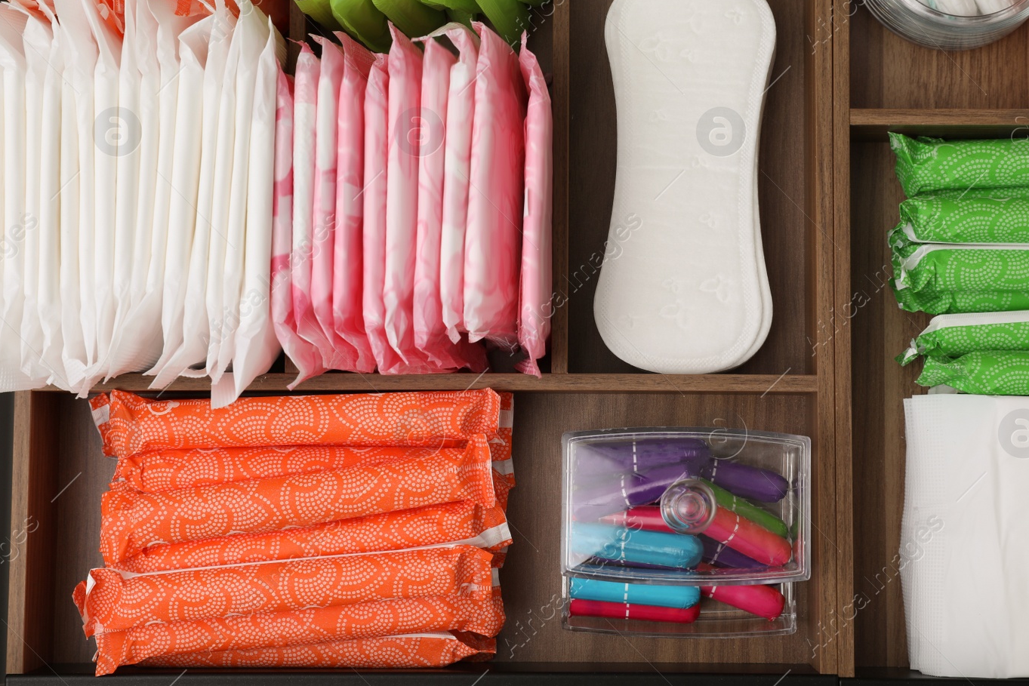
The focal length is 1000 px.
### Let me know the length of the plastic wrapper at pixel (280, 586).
15.2cm.

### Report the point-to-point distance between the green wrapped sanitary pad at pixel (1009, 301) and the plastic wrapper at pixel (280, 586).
29.4cm.

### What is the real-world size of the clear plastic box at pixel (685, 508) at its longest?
8.9cm.

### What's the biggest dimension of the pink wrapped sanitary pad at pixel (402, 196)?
11.7cm.

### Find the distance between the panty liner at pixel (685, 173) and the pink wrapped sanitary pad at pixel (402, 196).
11.1cm.

